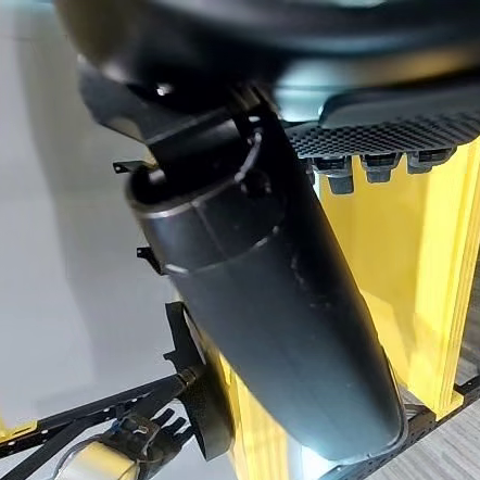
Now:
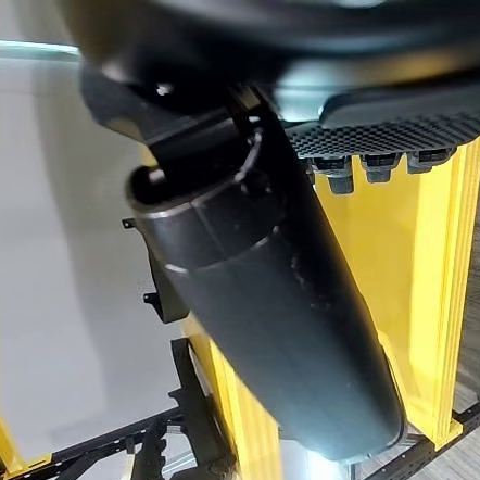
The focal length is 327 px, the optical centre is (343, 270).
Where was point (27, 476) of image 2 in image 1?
[11, 443]
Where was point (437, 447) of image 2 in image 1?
[437, 418]
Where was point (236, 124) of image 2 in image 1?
on the gripper
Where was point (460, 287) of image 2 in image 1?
[472, 252]
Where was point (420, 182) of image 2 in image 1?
hidden
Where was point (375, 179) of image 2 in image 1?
on the gripper
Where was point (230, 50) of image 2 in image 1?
on the gripper
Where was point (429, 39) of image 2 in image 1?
on the gripper
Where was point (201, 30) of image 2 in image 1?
on the gripper
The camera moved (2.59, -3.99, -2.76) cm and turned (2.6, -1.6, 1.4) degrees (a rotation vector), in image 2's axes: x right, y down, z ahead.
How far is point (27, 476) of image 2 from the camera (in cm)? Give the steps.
Same point in image 1: (11, 443)
Lens distortion: too large to triangulate
Depth: about 60.9 cm
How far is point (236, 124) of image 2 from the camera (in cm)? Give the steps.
Same point in image 1: it moves with the camera, so can't triangulate
Depth: about 5.3 cm
